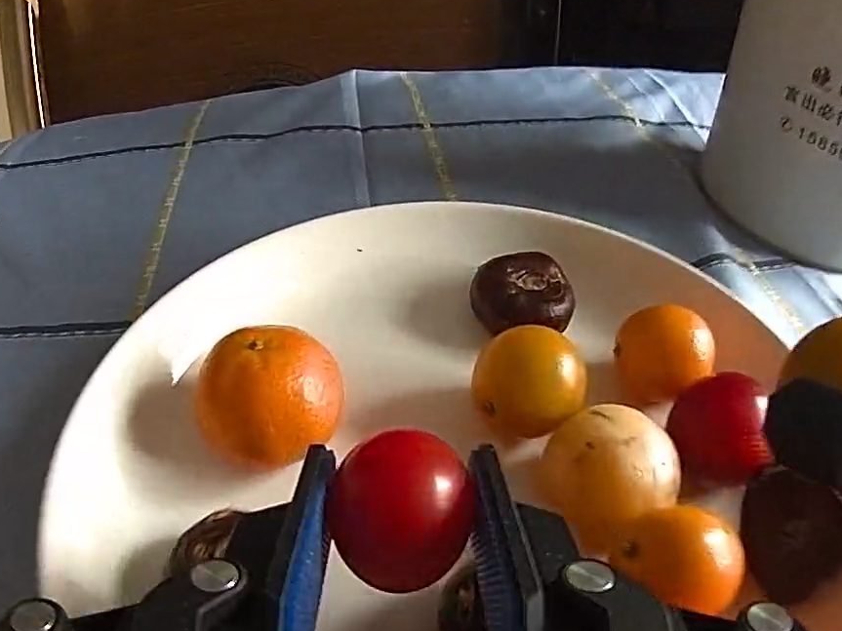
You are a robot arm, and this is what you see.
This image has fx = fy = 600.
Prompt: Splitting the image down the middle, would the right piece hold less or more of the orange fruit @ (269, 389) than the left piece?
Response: less

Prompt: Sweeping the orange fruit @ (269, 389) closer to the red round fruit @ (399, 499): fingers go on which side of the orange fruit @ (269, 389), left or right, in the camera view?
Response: left

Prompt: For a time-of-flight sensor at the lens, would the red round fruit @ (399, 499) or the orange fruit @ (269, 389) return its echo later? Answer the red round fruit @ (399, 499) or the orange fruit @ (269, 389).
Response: the orange fruit

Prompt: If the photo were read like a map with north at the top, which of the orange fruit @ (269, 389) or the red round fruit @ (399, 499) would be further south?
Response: the red round fruit

